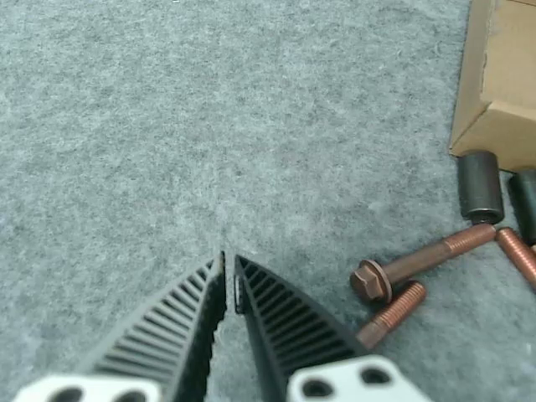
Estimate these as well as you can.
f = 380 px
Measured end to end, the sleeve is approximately 3cm.
